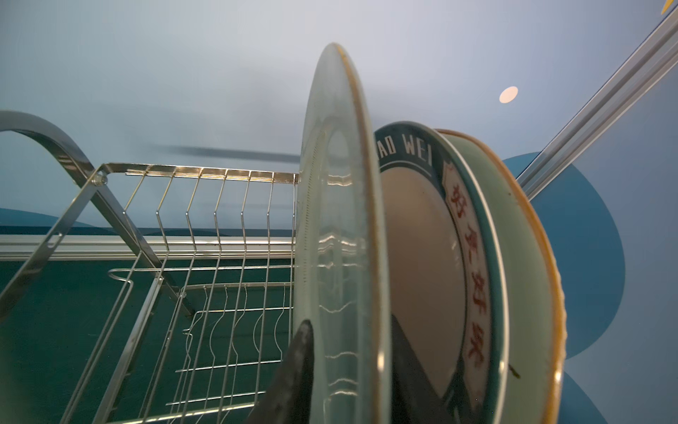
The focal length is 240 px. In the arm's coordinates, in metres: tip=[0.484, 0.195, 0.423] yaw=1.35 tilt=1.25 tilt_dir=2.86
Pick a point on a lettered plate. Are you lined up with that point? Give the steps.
Lettered plate: at (467, 312)
Going straight down, the gripper lands at: (337, 329)
Error right in the image ≈ 0.057 m
Error up in the image ≈ 0.008 m
Image right, in the arm's axes = (cos(yaw), sin(yaw)) = (cos(1.35), sin(1.35)) = (0.219, 0.976)
Image up, in the arm's axes = (-sin(yaw), cos(yaw)) = (-0.976, 0.219)
Move = error right × image right + error up × image up = 0.057 × (0.219, 0.976) + 0.008 × (-0.976, 0.219) = (0.005, 0.057) m
Target = tip + move = (0.484, 0.195) + (0.005, 0.057) = (0.489, 0.252) m
Distance to move = √(0.005² + 0.057²) = 0.057 m
Lined up (within 0.02 m)? 0.057 ≥ 0.02, so no
